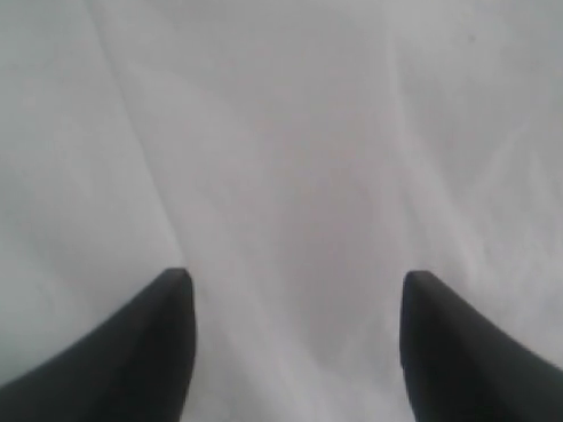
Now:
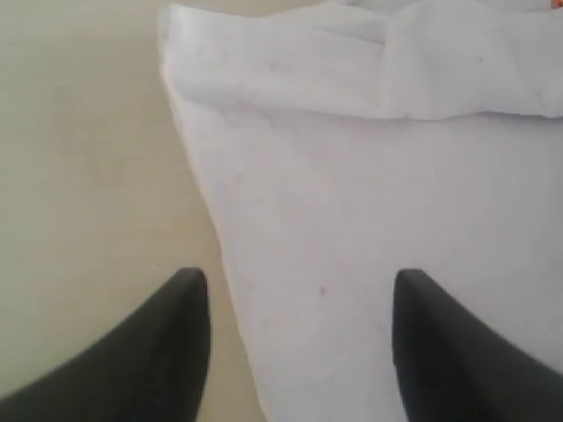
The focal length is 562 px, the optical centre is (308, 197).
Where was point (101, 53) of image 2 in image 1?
out of view
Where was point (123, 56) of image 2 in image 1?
out of view
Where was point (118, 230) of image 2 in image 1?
out of view
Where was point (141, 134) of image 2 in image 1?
out of view
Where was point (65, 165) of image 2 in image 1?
out of view
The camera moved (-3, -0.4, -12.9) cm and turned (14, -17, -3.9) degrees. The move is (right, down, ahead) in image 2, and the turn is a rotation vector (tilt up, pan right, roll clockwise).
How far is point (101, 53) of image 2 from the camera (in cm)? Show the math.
Same point in image 1: out of view, so can't triangulate
Depth by eye ≈ 29.7 cm
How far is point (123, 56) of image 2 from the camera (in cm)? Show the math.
Same point in image 1: out of view, so can't triangulate
Depth by eye ≈ 29.8 cm
